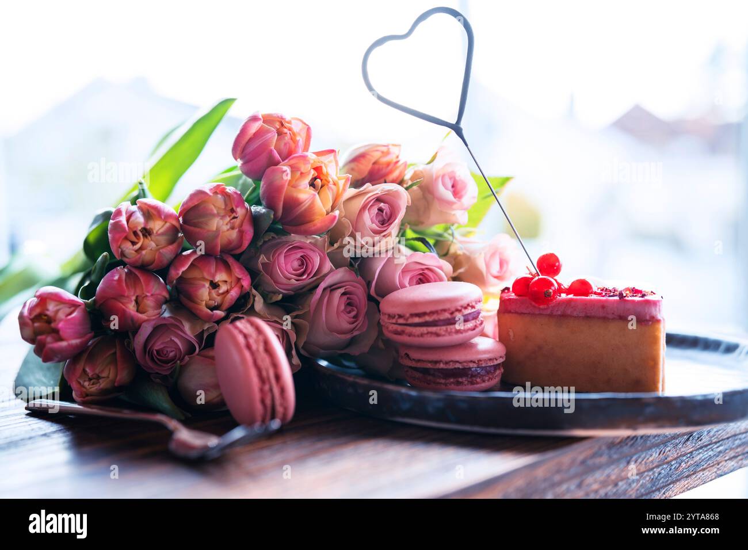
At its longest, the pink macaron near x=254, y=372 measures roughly 4.2 centimetres.
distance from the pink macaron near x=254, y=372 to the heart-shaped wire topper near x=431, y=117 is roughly 16.5 centimetres
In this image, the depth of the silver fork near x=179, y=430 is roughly 31.2 centimetres.
